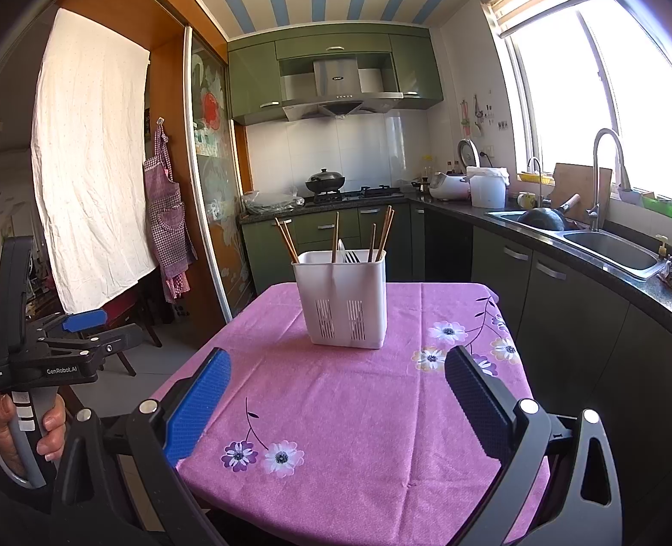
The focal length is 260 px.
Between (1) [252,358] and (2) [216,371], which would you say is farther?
(1) [252,358]

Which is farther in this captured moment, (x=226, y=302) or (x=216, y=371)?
(x=226, y=302)

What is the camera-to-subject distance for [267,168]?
2231 millimetres

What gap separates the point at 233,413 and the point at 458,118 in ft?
7.666

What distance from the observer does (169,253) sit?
124.5cm

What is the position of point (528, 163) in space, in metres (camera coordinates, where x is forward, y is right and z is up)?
(1.223, 1.206, 0.694)

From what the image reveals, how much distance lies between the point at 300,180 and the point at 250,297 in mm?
1136

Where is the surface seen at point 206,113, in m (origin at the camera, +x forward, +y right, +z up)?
(1.343, -0.839, 1.044)

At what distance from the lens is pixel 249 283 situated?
6.581 feet

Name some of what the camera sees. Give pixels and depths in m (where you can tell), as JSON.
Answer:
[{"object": "sink", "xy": [610, 249]}, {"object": "white slotted utensil holder", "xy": [342, 296], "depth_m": 0.407}, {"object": "pink flowered cloth", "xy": [337, 415], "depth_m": 0.309}]

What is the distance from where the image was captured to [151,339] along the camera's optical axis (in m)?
1.825

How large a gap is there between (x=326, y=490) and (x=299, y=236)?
1816mm

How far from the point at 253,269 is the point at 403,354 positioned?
176.0cm

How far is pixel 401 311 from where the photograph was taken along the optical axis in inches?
21.12

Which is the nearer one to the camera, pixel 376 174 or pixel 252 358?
pixel 252 358

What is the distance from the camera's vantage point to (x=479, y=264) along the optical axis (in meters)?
1.042

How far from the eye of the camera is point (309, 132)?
2155mm

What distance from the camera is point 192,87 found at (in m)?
1.117
